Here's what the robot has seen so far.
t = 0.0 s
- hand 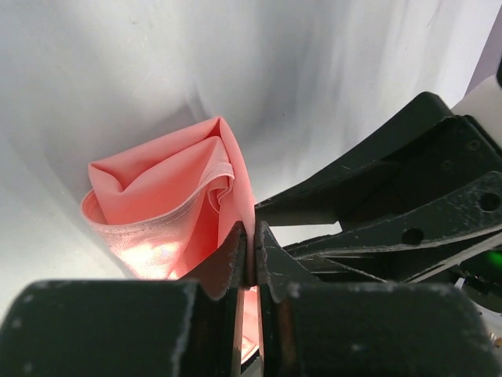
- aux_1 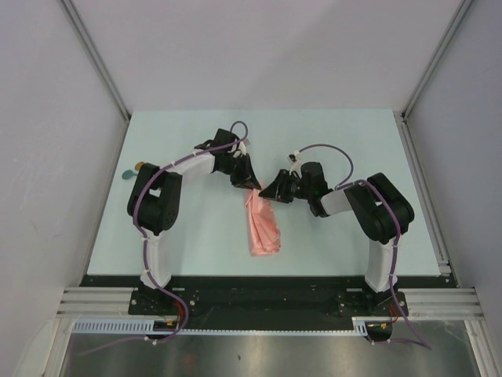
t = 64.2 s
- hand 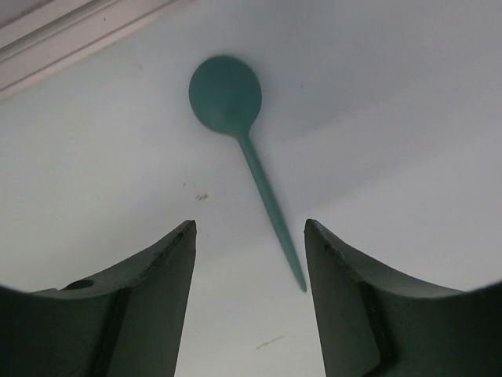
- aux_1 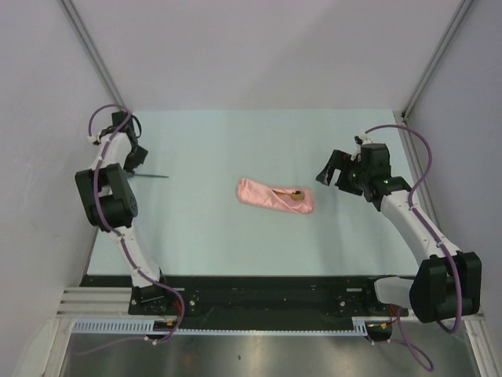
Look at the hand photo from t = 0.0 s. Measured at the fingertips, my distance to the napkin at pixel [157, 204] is 0.045 m.
